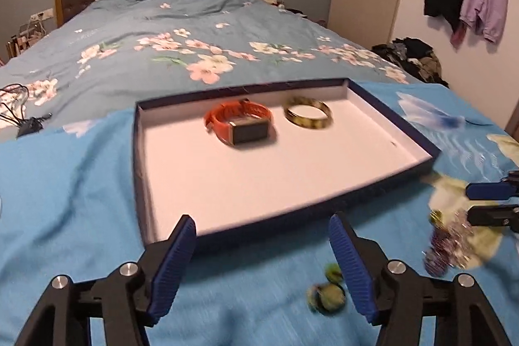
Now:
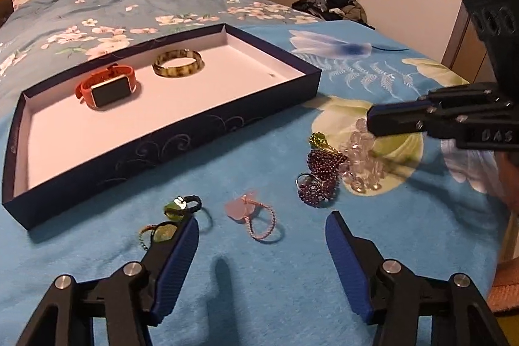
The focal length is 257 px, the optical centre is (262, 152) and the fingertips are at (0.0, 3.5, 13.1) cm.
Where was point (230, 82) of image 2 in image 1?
[361, 147]
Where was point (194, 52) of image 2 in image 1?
[323, 103]
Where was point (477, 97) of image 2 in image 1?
out of view
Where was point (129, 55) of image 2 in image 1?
[258, 92]
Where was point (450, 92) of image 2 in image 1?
out of view
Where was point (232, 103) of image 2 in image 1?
[384, 178]
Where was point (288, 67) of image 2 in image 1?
[413, 143]
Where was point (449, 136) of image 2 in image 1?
out of view
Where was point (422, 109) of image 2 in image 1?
[510, 208]
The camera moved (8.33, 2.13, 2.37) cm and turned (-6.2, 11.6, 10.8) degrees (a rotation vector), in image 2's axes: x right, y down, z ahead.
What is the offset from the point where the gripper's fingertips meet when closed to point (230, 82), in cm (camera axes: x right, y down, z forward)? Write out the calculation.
Same point in image 1: (361, 147)
Lens distortion: too large to triangulate
Estimated depth ≈ 26.9 cm
Right of the camera ≈ -3.4 cm
Down from the camera ≈ -7.5 cm
Offset = (right, down, depth) − fingertips = (-3.4, -7.5, 26.9) − (0.0, 3.5, 13.1) = (-3.4, -11.0, 13.8) cm
Would the fingertips close on that exact spot? no
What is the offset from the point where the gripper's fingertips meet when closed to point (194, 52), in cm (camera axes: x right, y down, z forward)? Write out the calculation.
Same point in image 1: (323, 103)
Lens distortion: too large to triangulate
Estimated depth ≈ 30.3 cm
Right of the camera ≈ -8.6 cm
Down from the camera ≈ -12.8 cm
Offset = (right, down, depth) − fingertips = (-8.6, -12.8, 30.3) − (0.0, 3.5, 13.1) = (-8.6, -16.3, 17.2) cm
Would the fingertips close on that exact spot? no
